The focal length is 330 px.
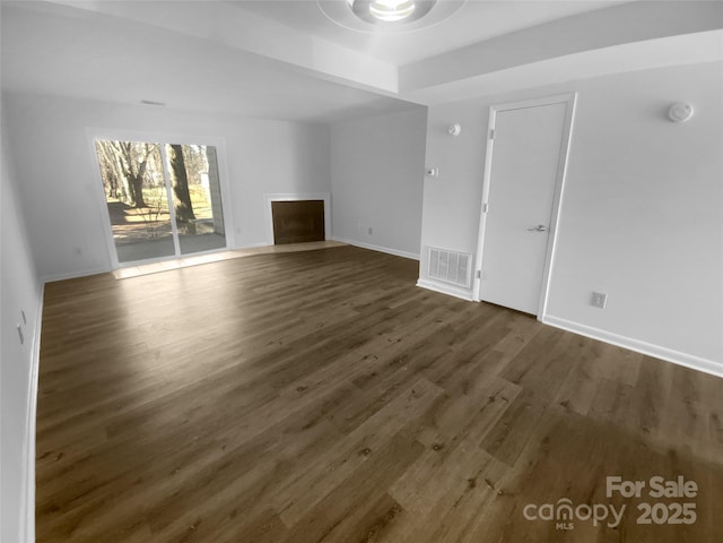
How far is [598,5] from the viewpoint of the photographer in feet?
6.82

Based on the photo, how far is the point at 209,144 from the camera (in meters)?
5.75

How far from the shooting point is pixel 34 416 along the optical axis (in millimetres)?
1967

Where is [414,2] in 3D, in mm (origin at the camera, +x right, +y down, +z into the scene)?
(301, -1537, 1867)

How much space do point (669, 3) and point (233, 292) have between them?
450 centimetres

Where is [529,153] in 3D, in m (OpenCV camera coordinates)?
(1.64, -1.16, 3.20)

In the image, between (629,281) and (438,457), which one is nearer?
(438,457)

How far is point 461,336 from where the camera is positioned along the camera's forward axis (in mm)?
3021

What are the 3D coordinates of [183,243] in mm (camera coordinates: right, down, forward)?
(-3234, -503, 5926)

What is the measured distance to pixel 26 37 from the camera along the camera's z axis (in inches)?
97.3

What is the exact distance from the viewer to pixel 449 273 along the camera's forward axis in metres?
4.09

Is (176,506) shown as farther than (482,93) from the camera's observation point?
No

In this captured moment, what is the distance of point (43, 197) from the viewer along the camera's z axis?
14.3 feet

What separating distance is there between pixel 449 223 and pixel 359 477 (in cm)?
306

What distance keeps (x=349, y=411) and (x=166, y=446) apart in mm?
1027

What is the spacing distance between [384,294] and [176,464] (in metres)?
2.81

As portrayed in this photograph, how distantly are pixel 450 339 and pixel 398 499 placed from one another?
1.65m

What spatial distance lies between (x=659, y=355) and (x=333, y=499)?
289cm

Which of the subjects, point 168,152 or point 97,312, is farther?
point 168,152

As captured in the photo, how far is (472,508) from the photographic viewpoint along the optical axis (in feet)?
4.81

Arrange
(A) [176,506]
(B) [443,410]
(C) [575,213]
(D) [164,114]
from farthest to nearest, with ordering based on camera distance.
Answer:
1. (D) [164,114]
2. (C) [575,213]
3. (B) [443,410]
4. (A) [176,506]

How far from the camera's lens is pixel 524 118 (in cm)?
317

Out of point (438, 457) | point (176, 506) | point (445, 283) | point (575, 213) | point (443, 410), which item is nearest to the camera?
point (176, 506)
